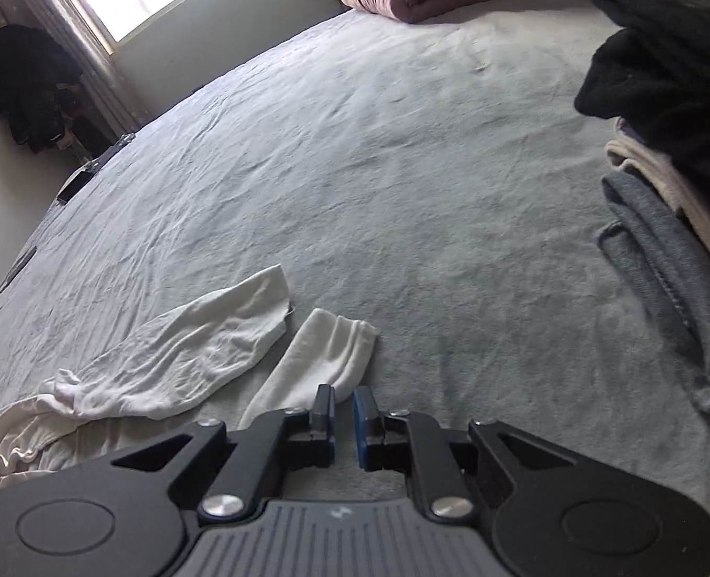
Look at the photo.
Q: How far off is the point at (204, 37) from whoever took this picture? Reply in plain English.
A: Estimated at 187.4 cm.
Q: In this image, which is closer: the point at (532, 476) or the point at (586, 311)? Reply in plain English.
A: The point at (532, 476) is closer.
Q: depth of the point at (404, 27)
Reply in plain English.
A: 66.3 cm or so.
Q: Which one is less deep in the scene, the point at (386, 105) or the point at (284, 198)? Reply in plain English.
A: The point at (284, 198) sits closer.
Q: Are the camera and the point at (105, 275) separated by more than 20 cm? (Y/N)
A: Y
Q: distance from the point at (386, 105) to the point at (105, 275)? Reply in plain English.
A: Around 41.7 cm, point to point.
